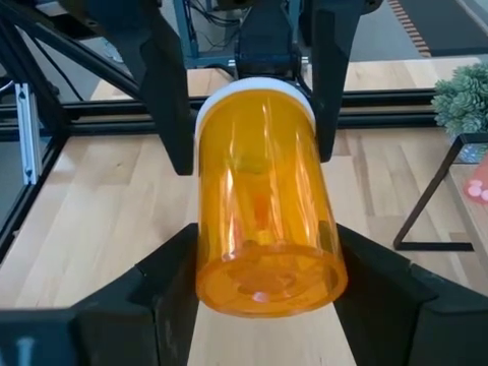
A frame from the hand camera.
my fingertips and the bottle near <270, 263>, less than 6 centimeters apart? Yep
